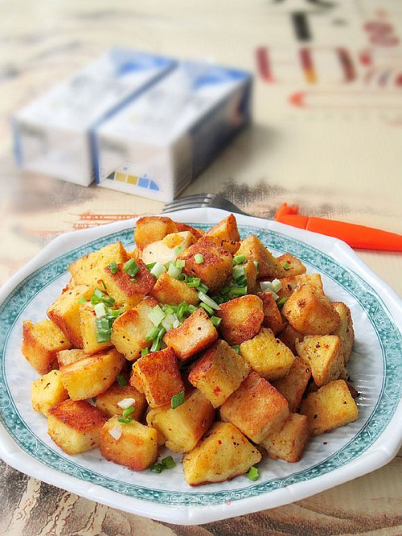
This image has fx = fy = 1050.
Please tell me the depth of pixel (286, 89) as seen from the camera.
844 mm
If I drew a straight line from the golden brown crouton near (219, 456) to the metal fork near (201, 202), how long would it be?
203 mm
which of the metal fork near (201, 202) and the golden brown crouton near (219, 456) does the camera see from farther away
the metal fork
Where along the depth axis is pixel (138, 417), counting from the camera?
486 mm
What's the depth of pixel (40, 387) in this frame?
497 mm
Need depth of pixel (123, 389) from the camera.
487 mm
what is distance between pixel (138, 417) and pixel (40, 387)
50 mm
